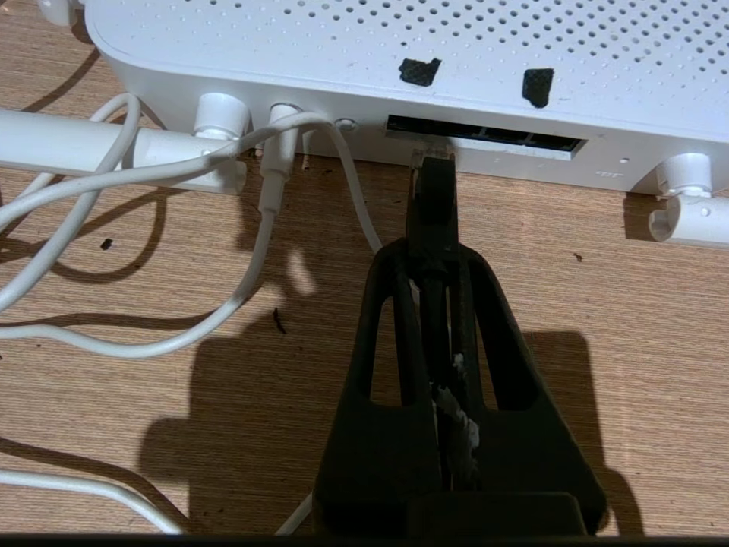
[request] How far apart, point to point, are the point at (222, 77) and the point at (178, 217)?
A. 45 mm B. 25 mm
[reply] A
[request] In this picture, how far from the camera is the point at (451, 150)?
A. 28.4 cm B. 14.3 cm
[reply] B
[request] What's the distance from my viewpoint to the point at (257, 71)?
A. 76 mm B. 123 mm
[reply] B
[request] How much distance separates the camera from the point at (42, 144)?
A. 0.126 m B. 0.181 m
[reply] A
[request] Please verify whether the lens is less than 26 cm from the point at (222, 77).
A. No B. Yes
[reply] B
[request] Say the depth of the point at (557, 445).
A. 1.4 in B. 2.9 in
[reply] B
